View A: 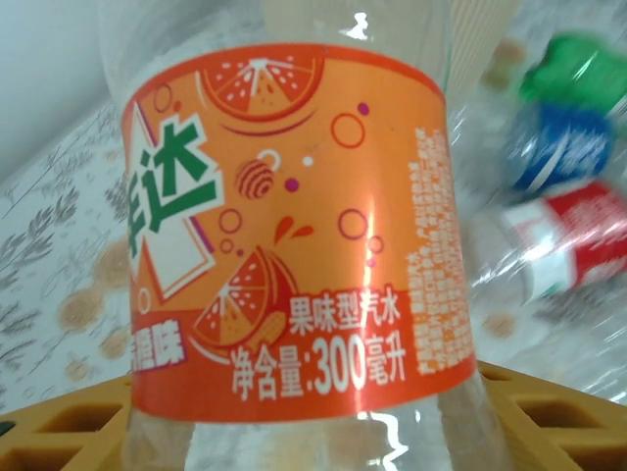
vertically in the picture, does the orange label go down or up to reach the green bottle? up
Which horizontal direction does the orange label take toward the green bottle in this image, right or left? right
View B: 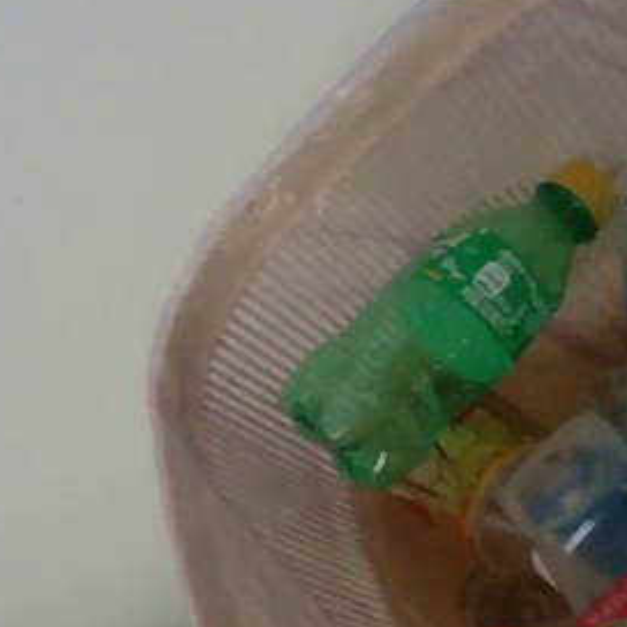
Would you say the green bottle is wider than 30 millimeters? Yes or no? Yes.
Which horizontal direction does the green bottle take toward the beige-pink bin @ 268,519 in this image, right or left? left
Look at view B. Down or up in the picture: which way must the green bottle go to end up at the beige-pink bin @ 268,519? down
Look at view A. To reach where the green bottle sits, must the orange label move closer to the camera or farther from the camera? farther
